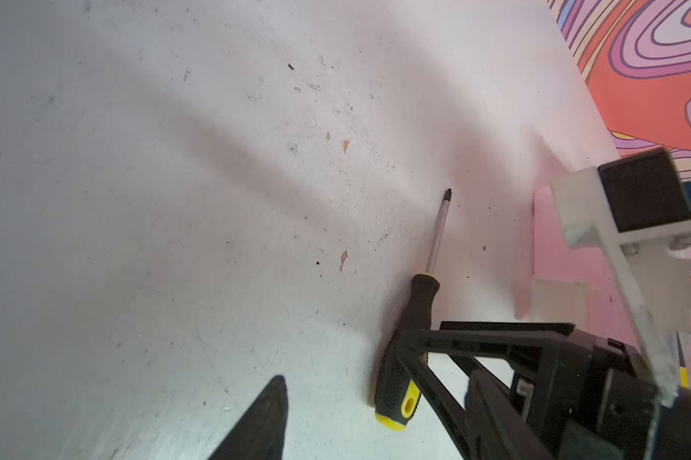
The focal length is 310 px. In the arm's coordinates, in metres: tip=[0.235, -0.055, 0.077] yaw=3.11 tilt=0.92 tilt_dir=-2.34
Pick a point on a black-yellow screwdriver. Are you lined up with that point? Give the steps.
Black-yellow screwdriver: pixel (395, 388)
Spot straight below the gripper: (272, 352)
Offset right in the picture ≈ 0.061 m
Offset up in the picture ≈ -0.023 m
Picture right, in the arm's axes = (cos(yaw), sin(yaw)) = (cos(3.11), sin(3.11)) = (-1.000, 0.032)
Picture up, in the arm's axes = (-sin(yaw), cos(yaw)) = (-0.032, -1.000)
Move = offset right × picture right + offset up × picture up = 0.061 × (-1.000, 0.032) + (-0.023) × (-0.032, -1.000) = (-0.060, 0.025) m
Target = tip + move = (0.235, -0.055) + (-0.060, 0.025) = (0.175, -0.030) m
Length of the move = √((-0.060)² + 0.025²) = 0.065 m
Lined up (within 0.02 m)? 0.065 ≥ 0.02, so no
